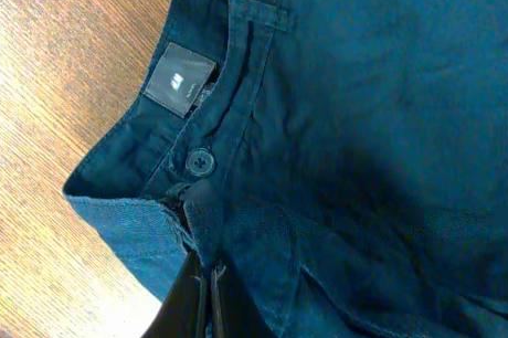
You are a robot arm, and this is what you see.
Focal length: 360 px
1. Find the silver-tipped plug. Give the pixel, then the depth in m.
Not in the image
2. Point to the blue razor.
Not in view
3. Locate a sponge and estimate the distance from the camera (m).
Not in this picture
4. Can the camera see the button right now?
Yes
